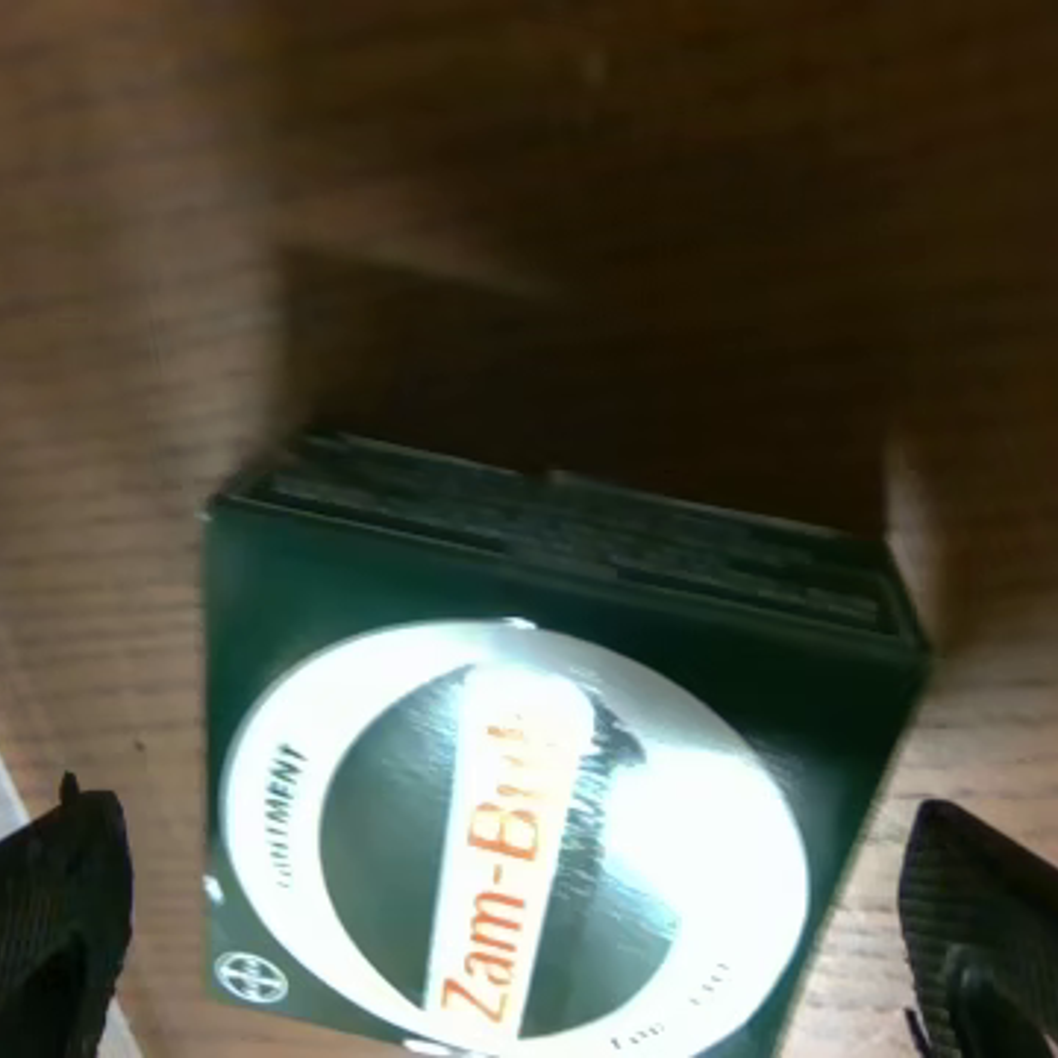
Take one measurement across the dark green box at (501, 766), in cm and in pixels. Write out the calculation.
Real span ≈ 5.9 cm
Edges: (209, 712), (859, 832)
Span in pixels = √((859 − 209)² + (832 − 712)²) = 661 px
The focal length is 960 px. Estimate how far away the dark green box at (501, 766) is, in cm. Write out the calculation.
Depth = focal length × real span ÷ span in pixels = 960 × 5.9 ÷ 661 = 8.6 cm
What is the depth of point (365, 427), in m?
0.101
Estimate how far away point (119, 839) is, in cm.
9.4
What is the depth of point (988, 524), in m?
0.094
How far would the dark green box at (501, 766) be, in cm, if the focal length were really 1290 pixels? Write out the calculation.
Depth = focal length × real span ÷ span in pixels = 1290 × 5.9 ÷ 661 = 11.5 cm
